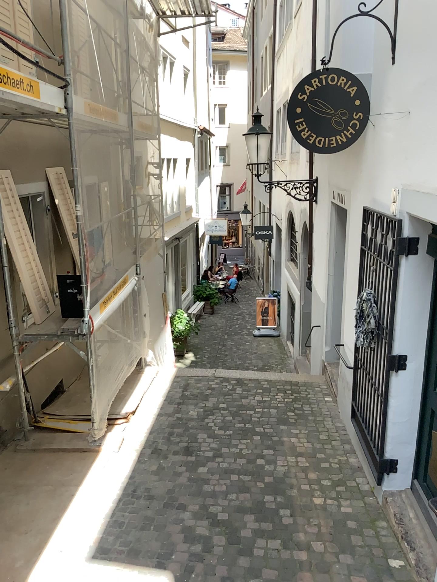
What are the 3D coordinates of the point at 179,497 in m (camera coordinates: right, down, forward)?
(-0.32, 1.68, 3.91)

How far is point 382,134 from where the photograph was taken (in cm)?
385

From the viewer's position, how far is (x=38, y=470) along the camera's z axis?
4285 mm

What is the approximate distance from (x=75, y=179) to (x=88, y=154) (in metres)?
0.27

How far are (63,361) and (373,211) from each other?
3.27 metres

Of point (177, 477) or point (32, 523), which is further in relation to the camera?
point (177, 477)

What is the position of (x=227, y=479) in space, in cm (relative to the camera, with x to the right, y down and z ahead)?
(7, 165, 421)

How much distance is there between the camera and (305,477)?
13.9 ft

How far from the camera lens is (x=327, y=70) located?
358cm

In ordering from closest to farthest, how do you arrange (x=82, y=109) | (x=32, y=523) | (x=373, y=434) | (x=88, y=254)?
(x=32, y=523), (x=373, y=434), (x=82, y=109), (x=88, y=254)

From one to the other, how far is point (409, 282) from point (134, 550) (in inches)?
102

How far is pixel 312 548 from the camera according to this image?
10.8 feet

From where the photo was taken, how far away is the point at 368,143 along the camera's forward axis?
164 inches

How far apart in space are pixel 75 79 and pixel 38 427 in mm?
3368

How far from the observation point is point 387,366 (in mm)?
3557

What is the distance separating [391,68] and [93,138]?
2683mm

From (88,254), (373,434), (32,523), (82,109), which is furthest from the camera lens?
(88,254)

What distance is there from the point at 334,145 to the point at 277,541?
2.86m

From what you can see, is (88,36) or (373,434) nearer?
(373,434)

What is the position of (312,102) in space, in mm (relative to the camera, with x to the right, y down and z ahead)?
(681, -1380, 3586)

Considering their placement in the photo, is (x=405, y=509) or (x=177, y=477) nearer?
(x=405, y=509)

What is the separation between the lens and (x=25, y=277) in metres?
4.78

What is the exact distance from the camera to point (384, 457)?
3795 mm
